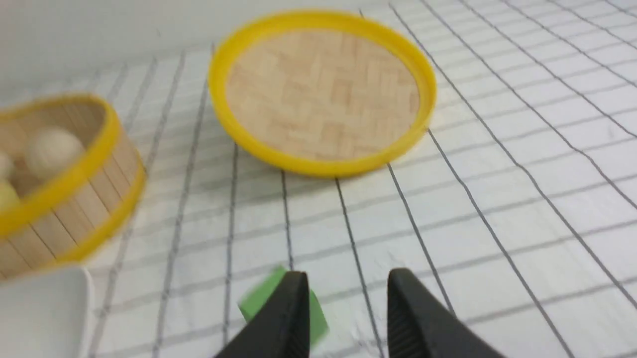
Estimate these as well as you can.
Measured from the camera, the spot at (127, 340) is 31.3cm away.
The spot at (601, 29) is at a depth of 51.4cm.
In this image, the depth of the spot at (2, 261) is roughly 35.3cm.
The image puts the spot at (249, 156) at a depth of 46.7cm.
Comparing how far the spot at (284, 44) and the spot at (379, 133) are from the camera, the farther is the spot at (284, 44).
In the real scene, the spot at (588, 109) and the spot at (379, 133) are separated by 18.3cm, point to point.
